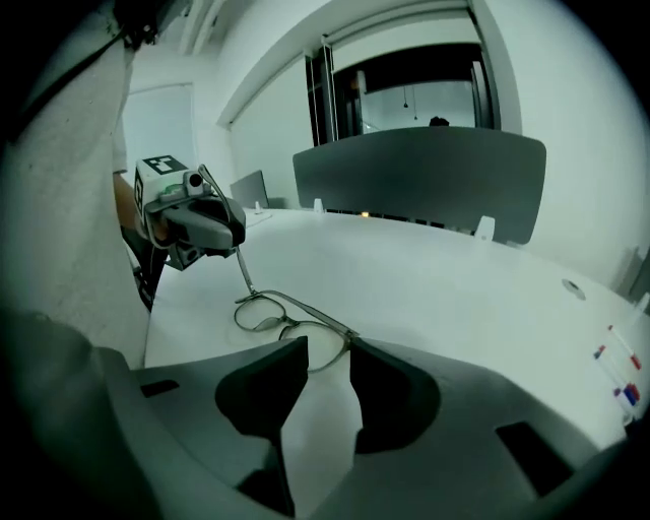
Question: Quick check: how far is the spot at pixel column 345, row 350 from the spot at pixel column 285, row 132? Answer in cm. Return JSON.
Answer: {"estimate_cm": 120.9}

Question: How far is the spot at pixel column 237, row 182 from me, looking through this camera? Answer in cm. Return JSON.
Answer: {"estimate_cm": 114.1}

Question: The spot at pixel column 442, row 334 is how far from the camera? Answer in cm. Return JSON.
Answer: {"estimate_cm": 12.5}

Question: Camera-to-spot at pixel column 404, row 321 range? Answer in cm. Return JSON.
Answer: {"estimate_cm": 14.9}

